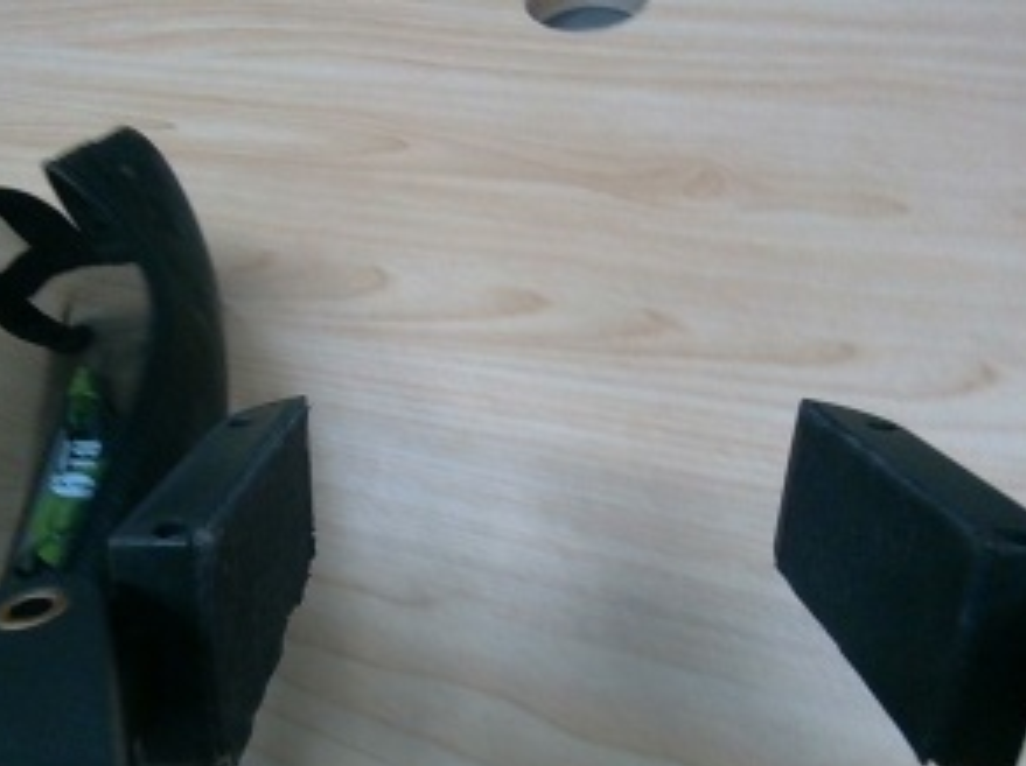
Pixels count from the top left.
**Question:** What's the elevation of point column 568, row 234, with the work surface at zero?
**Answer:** It's 0.0cm up.

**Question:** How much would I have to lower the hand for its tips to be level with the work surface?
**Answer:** The drop is 6.9cm.

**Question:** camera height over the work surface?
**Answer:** The camera is at 16.8cm.

